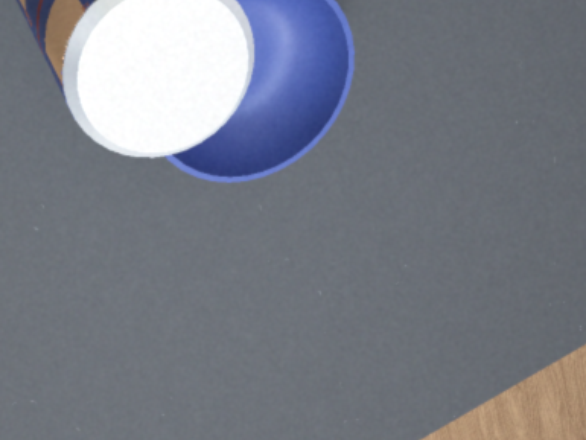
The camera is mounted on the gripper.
Question: What vertical correction in the tool frame aligns the tool tip with the can located at [130, 25]?
Answer: 1.7 centimeters up

Question: How much left-right adjustment before the fingers are lined up with the bowl located at [282, 78]?
Answer: 3.6 centimeters to the right

Question: Current distance from fingertips to the spot at [264, 133]?
Answer: 33.5 centimeters

Question: The can located at [130, 25] sideways from the fingers: how far?
Answer: 2.9 centimeters to the left

Question: After going 30 centimeters forward, am I still short of the can located at [130, 25]? Return a boolean.
Answer: False

